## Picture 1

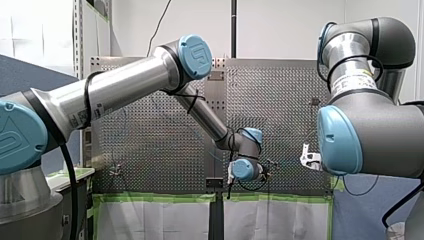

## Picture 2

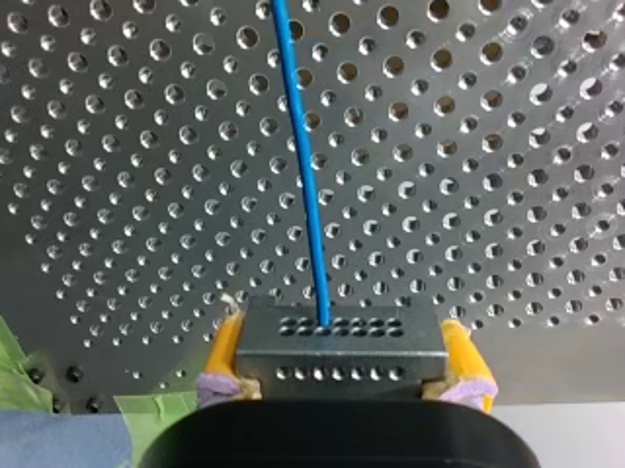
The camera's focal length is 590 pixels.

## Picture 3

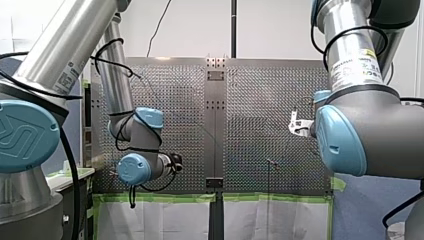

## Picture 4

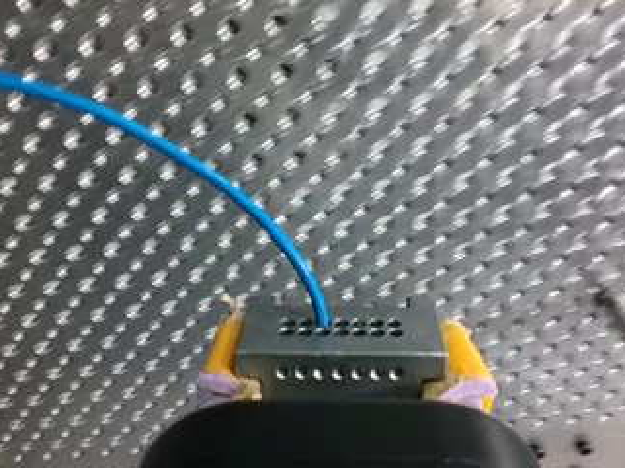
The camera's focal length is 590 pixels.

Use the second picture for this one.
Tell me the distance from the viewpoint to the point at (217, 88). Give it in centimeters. 27.2cm
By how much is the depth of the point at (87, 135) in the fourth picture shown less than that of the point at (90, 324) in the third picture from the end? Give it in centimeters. 8.8cm
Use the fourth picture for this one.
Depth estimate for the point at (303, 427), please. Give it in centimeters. 7.8cm
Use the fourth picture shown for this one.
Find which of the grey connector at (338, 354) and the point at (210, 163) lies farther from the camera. The point at (210, 163)
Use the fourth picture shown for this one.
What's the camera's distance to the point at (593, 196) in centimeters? 28.4cm
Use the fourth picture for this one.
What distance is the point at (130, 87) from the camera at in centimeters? 26.7cm
